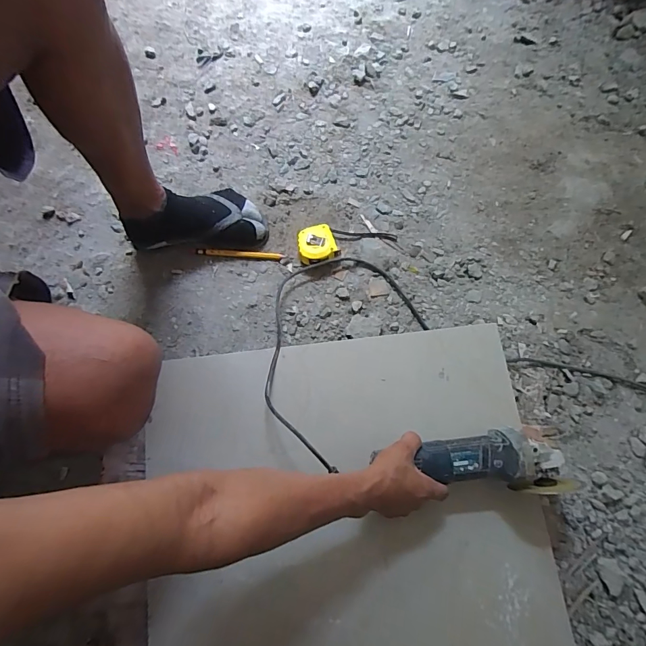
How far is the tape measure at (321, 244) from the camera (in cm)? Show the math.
Edges: (297, 250), (335, 239)
Actual size parallel to the image plane ≈ 7.1 cm
Size in pixels = √((335 - 297)² + (250 - 239)²) = 40 px
Focal length ≈ 400 px
Depth = focal length · actual size / size in pixels = 400 · 7.1 / 40 = 71.0 cm
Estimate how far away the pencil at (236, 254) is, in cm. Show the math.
Edges: (197, 251), (285, 257)
Actual size parallel to the image plane ≈ 16.1 cm
Size in pixels = √((285 - 197)² + (257 - 251)²) = 88 px
Depth = focal length · actual size / size in pixels = 400 · 16.1 / 88 = 73.2 cm
